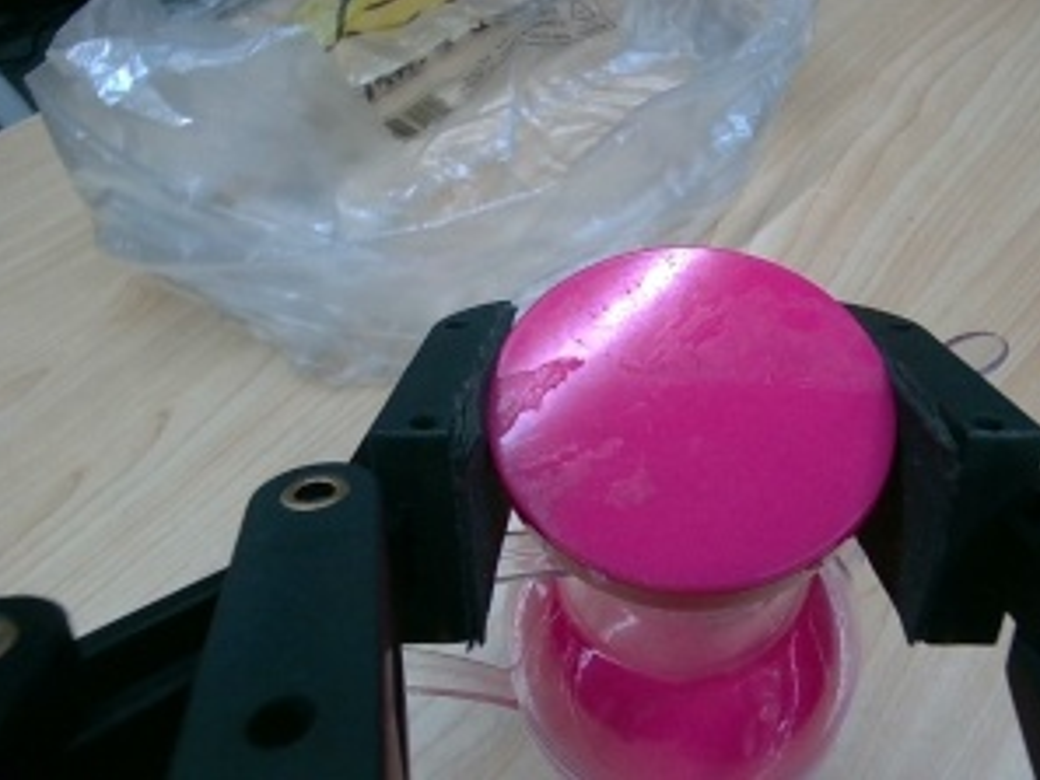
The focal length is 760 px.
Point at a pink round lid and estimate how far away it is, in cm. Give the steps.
Pixel: (688, 417)
Endpoints: (488, 421), (894, 421)
Apparent size = 894 - 488 = 406 px
True size ≈ 4.6 cm
Distance = focal length × true size / apparent size = 760 × 4.6 / 406 = 8.6 cm
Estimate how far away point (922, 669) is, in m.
0.203
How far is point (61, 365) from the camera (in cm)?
29.2
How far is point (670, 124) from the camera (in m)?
0.280
